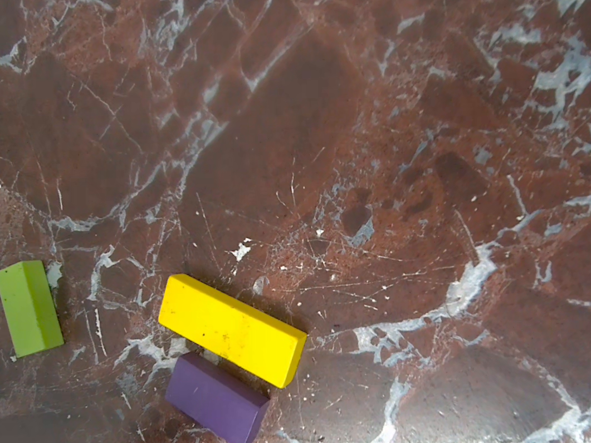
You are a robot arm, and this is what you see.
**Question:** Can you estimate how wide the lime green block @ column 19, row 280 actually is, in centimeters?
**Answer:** about 3.4 cm

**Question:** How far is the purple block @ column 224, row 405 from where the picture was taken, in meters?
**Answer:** about 0.227 m

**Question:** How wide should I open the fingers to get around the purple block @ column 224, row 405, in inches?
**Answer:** about 1.3 in

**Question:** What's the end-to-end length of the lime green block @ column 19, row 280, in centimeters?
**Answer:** about 6.0 cm

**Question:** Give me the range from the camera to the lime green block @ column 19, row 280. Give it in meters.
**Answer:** about 0.265 m

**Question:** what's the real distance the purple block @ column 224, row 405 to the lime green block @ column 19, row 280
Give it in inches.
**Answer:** about 6.9 in

